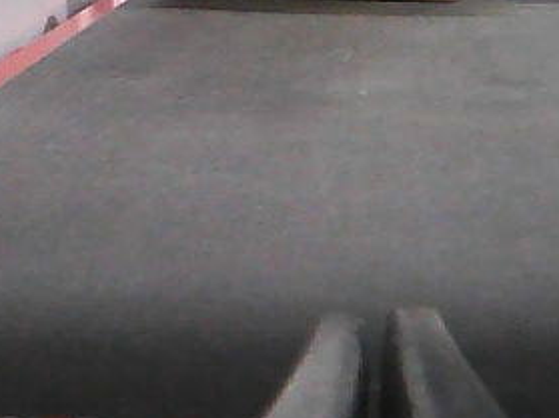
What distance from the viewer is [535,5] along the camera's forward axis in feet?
4.734

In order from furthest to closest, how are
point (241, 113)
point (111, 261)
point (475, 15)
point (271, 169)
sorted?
point (475, 15), point (241, 113), point (271, 169), point (111, 261)

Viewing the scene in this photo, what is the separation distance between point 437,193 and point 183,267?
0.679ft

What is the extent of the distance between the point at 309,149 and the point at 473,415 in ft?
2.439

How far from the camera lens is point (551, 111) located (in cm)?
92.1

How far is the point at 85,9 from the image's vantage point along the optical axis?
4.845 ft

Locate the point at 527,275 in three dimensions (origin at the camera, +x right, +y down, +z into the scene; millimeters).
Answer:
(155, 42, 612)

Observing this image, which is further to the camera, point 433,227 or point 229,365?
point 433,227

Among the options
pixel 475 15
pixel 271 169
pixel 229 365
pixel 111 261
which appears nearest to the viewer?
pixel 229 365

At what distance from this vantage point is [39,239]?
0.682 metres

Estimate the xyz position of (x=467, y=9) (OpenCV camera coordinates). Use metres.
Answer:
(0.278, -0.296, 1.428)

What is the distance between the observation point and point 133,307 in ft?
1.992

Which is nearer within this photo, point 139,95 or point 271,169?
point 271,169

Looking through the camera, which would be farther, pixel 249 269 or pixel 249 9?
pixel 249 9

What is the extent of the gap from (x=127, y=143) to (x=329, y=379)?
2.539 feet

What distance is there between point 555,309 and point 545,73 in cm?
54.0

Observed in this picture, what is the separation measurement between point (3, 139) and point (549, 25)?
2.527 feet

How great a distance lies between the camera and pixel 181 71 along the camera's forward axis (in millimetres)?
1081

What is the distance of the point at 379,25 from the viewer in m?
1.319

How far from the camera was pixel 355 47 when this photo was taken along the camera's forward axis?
1.197 meters

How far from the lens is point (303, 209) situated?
0.716m

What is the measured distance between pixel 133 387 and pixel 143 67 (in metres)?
0.566

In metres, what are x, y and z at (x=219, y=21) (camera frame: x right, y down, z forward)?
(-0.081, -0.257, 1.352)
